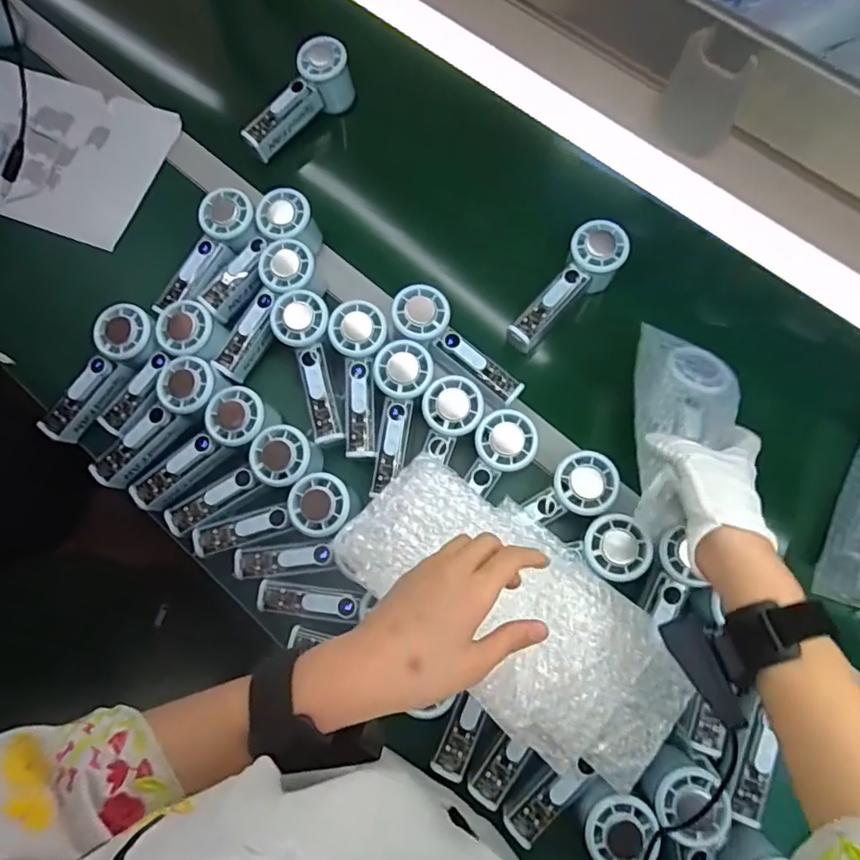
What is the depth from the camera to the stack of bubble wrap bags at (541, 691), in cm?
45.9
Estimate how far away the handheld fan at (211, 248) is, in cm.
57.8
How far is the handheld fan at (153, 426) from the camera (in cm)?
54.1
